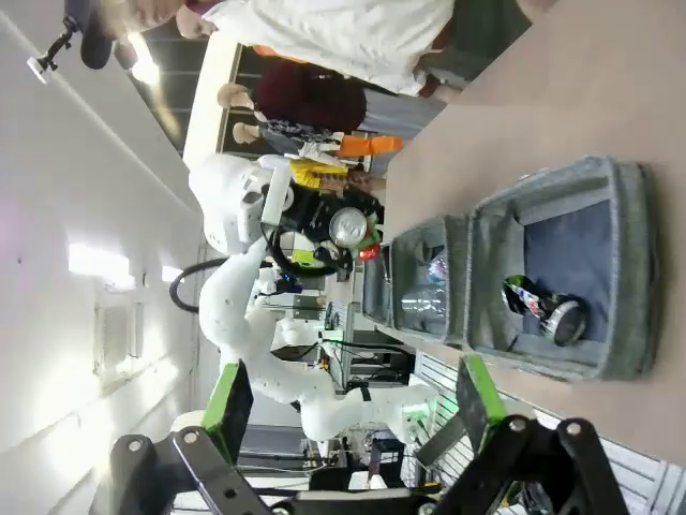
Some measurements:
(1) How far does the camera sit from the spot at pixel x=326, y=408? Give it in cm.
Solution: 111
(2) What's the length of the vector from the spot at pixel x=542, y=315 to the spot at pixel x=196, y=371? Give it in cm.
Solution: 573
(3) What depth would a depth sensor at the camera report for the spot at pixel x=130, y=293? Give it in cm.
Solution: 328
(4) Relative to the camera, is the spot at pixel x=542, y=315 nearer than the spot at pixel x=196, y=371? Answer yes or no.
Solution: yes
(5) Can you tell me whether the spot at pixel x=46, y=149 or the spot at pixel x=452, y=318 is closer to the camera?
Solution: spot at pixel x=452, y=318
